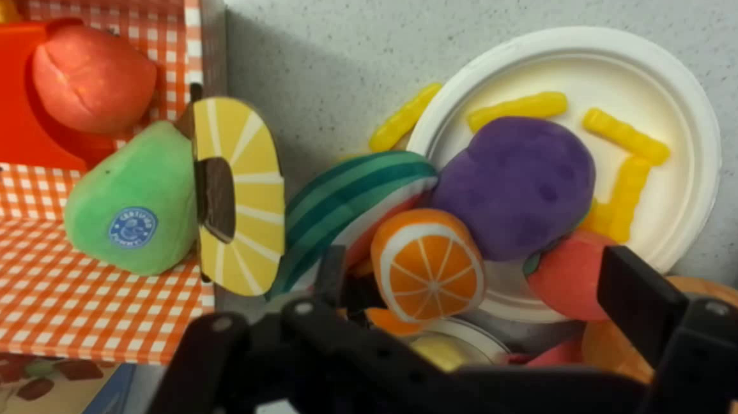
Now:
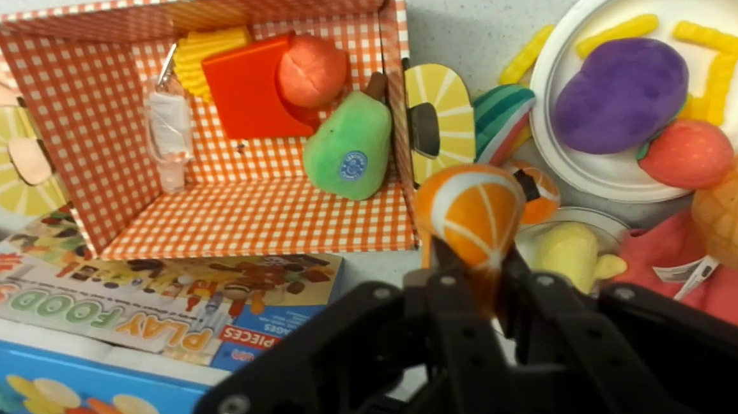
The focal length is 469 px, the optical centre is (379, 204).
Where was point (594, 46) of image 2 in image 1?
[487, 121]
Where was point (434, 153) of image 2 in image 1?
[229, 235]
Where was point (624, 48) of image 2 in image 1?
[523, 129]
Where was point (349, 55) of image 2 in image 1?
[166, 70]
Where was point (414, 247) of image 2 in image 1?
hidden
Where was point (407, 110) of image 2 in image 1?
[196, 162]
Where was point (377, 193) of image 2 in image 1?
[177, 267]
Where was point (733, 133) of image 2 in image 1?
[639, 252]
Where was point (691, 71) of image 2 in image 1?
[599, 171]
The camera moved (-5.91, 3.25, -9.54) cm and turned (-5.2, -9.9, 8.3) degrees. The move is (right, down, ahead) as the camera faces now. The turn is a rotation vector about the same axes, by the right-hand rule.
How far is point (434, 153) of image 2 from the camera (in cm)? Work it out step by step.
In image 1: (229, 235)
Lens distortion: small
Without the rotation = (229, 235) rotated by (5.2, 9.9, -8.3) degrees = (317, 207)
Parallax in x = 317 - 434 = -117 px
Pixels from centre = 317 - 379 = -62 px
Depth = (focal length * move right - pixels from centre * move ahead) / parallax = (469 * (-5.91) - (-62) * (-9.54)) / (-117) = (-2771.79 - 591.48) / (-117) = -3363.27 / (-117) = 28.7 cm
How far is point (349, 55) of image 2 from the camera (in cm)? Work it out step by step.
In image 1: (166, 70)
Lens distortion: small
Without the rotation = (166, 70) rotated by (5.2, 9.9, -8.3) degrees = (234, 59)
Parallax in x = 234 - 349 = -115 px
Pixels from centre = 234 - 379 = -145 px
Depth = (focal length * move right - pixels from centre * move ahead) / parallax = (469 * (-5.91) - (-145) * (-9.54)) / (-115) = (-2771.79 - 1383.3) / (-115) = -4155.09 / (-115) = 36.1 cm
